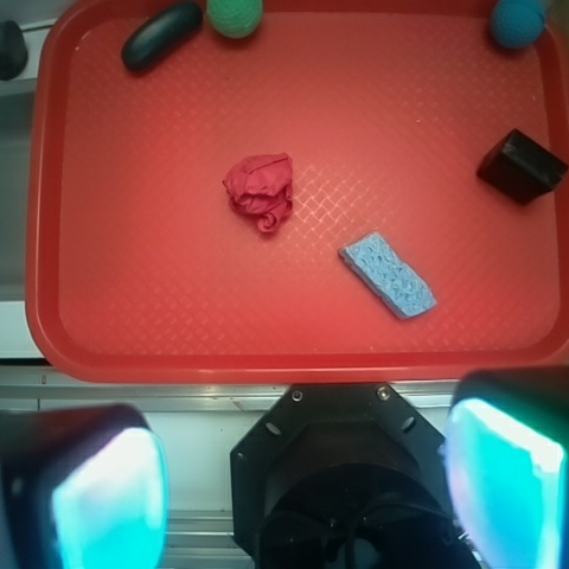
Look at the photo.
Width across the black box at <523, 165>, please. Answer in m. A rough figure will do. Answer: 0.05 m.
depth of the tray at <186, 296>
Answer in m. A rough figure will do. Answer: 0.28 m.
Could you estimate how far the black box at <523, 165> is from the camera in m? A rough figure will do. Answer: 0.25 m.
